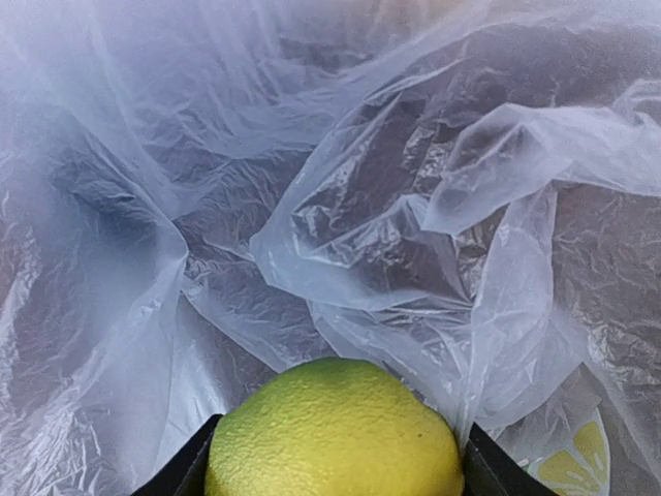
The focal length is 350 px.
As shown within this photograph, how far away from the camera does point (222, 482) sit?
0.205 feet

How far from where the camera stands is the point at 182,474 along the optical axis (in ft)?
0.197

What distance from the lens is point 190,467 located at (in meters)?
0.063

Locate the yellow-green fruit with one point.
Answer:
(337, 425)

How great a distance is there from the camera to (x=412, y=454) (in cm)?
6.5

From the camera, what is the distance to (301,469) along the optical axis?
60 mm

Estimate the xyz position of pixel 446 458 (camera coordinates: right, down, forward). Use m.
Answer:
(0.026, 0.050, 0.070)

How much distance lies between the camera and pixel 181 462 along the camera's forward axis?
0.211ft

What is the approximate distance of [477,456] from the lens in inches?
2.63

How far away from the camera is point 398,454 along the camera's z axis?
0.210 ft

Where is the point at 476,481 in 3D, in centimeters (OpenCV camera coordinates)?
(3.4, 5.7, 6.7)

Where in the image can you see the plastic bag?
(309, 207)
